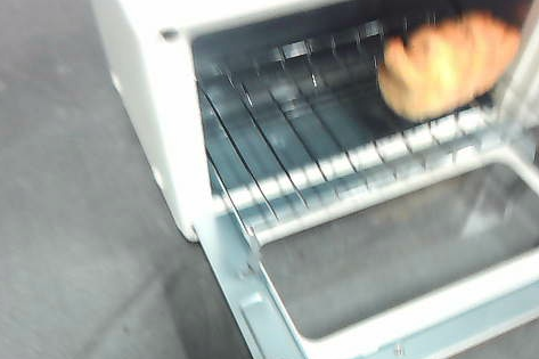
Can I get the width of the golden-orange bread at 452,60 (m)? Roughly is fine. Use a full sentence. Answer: Measured across, the golden-orange bread at 452,60 comes to 0.06 m.
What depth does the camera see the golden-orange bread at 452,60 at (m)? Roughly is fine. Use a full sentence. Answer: The camera depth at the golden-orange bread at 452,60 is 0.37 m.
